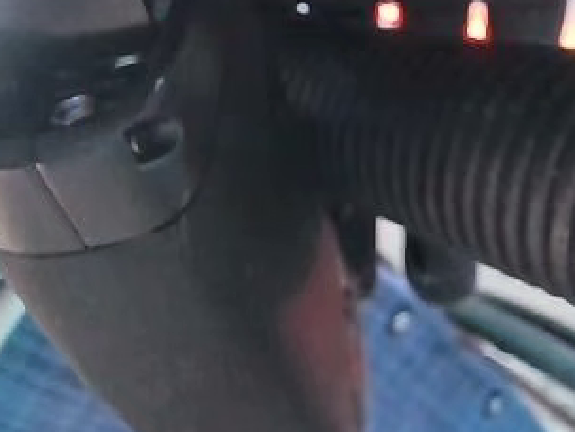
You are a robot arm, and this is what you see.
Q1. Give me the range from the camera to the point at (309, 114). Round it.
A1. Roughly 9 cm

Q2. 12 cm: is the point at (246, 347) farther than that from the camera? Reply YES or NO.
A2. NO

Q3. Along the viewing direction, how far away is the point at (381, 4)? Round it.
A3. Roughly 8 cm

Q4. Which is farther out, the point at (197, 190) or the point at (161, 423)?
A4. The point at (161, 423)

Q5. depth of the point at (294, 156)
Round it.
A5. Roughly 9 cm

